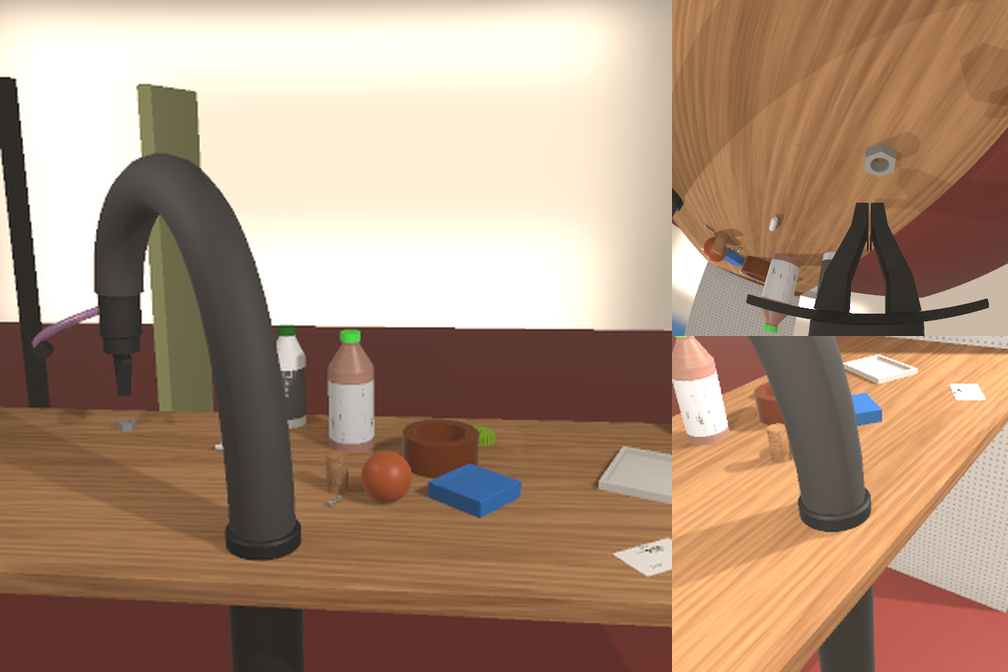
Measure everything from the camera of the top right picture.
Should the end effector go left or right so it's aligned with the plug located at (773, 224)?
left

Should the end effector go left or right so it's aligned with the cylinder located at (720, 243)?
left

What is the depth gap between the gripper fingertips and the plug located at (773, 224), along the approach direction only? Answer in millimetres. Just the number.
51

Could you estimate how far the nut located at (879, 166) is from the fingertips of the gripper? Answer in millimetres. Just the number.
57

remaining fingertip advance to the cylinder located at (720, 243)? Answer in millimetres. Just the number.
34

